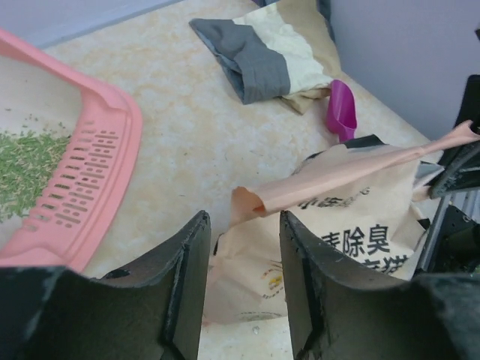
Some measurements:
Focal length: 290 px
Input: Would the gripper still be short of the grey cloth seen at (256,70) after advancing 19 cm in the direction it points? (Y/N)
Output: Y
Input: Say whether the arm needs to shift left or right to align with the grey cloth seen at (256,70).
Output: right
